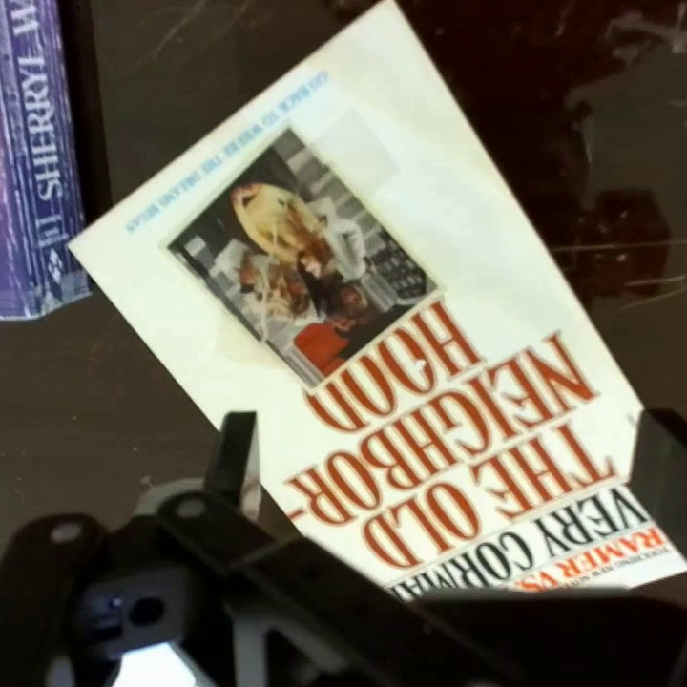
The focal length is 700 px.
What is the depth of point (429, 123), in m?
0.167
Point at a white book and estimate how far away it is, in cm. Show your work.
Pixel: (325, 270)
Endpoints: (266, 489), (557, 267)
Size in the image = sqrt((557 - 266)^2 + (489 - 267)^2) = 366 px
Real size ≈ 10.6 cm
Depth = focal length * real size / size in the image = 700 * 10.6 / 366 = 20.3 cm
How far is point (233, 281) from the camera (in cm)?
19.0
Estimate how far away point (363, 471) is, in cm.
20.8
